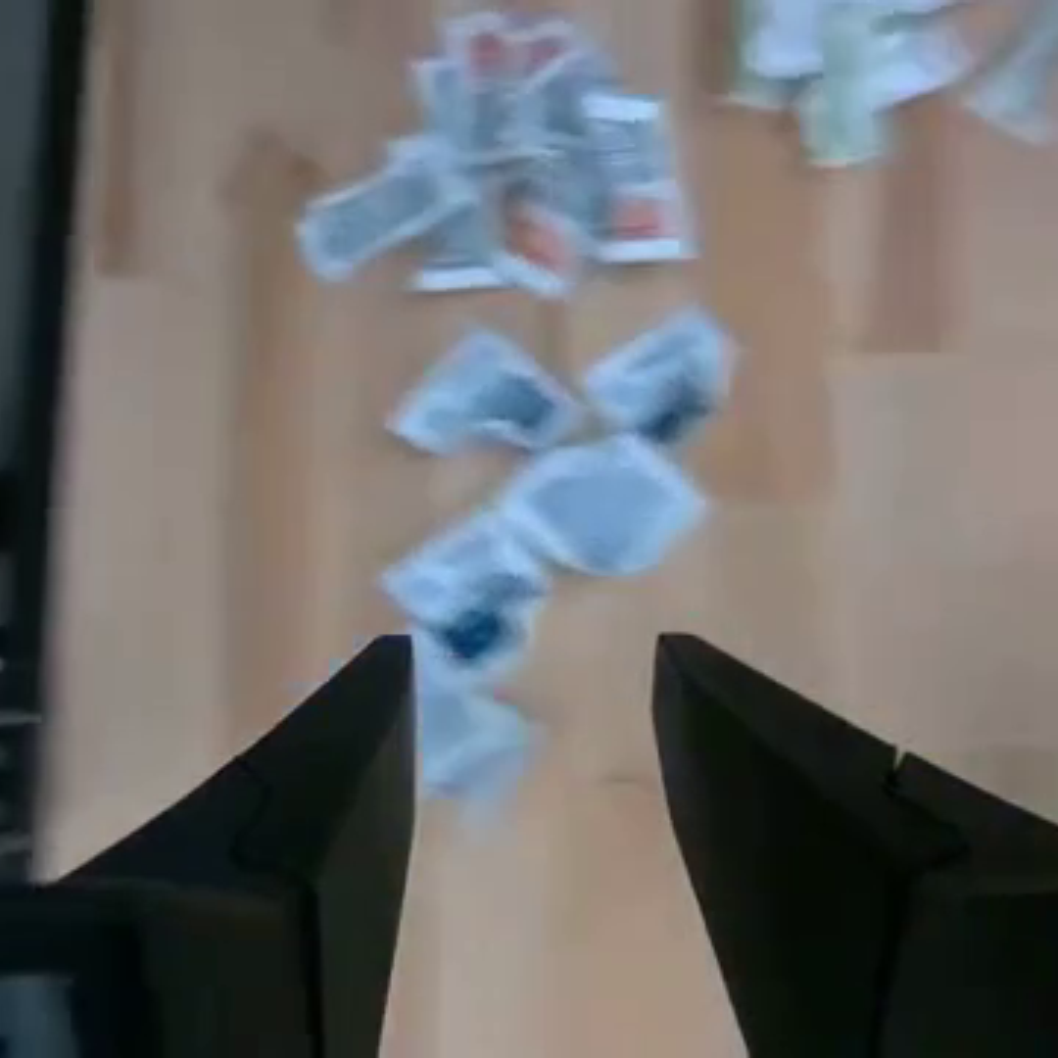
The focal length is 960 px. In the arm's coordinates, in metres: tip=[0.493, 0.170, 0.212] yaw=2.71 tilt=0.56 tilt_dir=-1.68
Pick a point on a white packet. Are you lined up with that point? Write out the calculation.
White packet: pixel (603, 504)
Where the gripper would land: (620, 685)
Gap right in the picture: about -0.004 m
Gap up in the picture: about 0.060 m
Picture right, in the arm's axes = (cos(yaw), sin(yaw)) = (cos(2.71), sin(2.71)) = (-0.908, 0.418)
Picture up, in the arm's axes = (-sin(yaw), cos(yaw)) = (-0.418, -0.908)
Move = gap right * picture right + gap up * picture up = -0.004 * (-0.908, 0.418) + 0.060 * (-0.418, -0.908) = (-0.021, -0.056) m
New position = tip + move = (0.493, 0.170) + (-0.021, -0.056) = (0.472, 0.114) m
Distance to move = sqrt((-0.021)^2 + (-0.056)^2) = 0.060 m
Lined up (within 0.02 m)? 0.060 >= 0.02, so no
